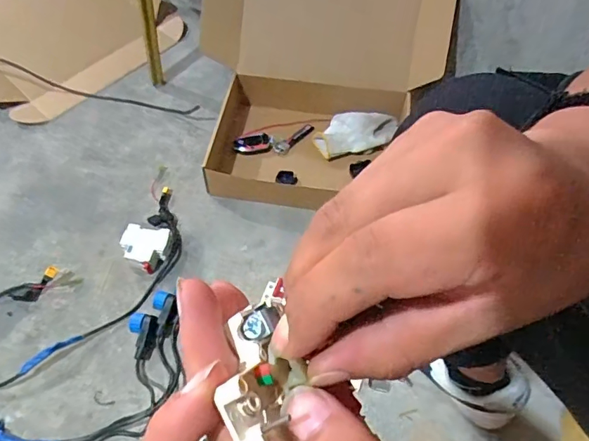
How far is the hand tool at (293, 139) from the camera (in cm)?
100.8
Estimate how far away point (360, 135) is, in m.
0.976
